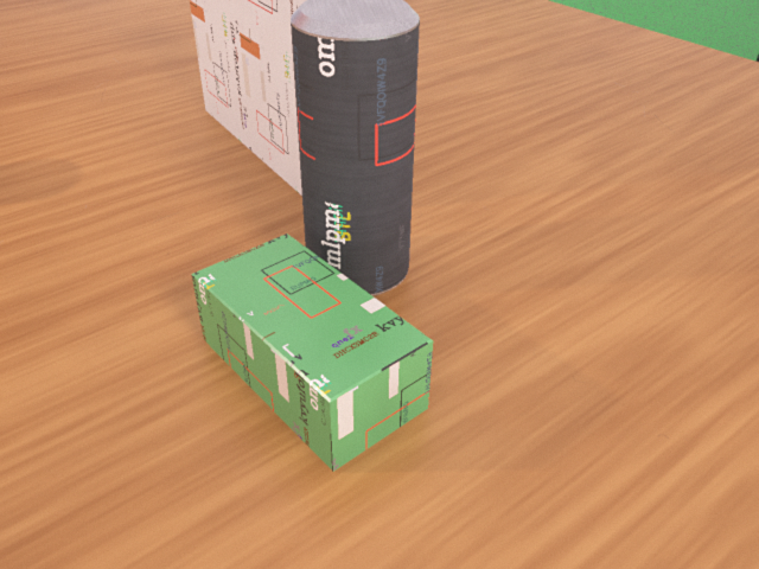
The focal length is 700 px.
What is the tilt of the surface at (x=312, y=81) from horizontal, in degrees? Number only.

90

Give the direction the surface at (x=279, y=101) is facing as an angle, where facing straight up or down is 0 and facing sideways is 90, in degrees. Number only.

90

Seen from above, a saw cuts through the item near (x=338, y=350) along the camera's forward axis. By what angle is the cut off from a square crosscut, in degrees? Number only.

49

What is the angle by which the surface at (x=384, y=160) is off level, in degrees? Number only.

90

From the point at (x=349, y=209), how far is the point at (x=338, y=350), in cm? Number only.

8

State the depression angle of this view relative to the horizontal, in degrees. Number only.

37

